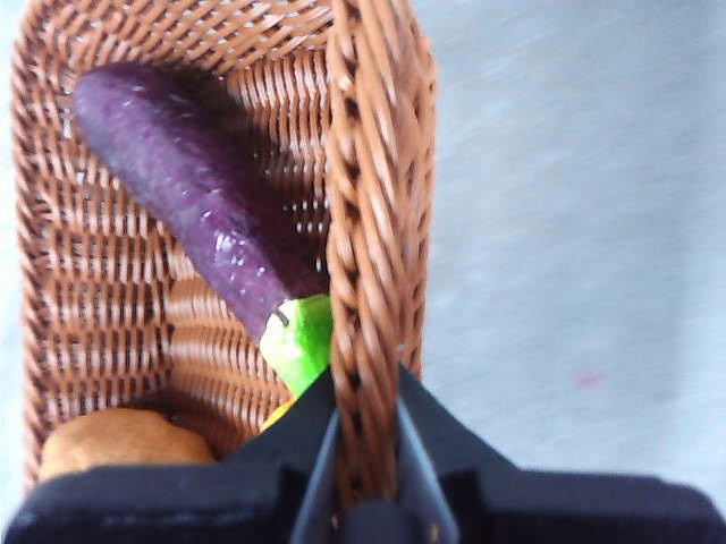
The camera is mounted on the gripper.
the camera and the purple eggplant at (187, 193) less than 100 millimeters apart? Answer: No.
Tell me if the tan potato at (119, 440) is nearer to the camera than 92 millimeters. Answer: No.
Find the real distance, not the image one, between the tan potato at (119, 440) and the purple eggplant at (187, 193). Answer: Just about 110 millimeters.
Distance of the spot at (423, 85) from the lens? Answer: It's 127 millimeters away.
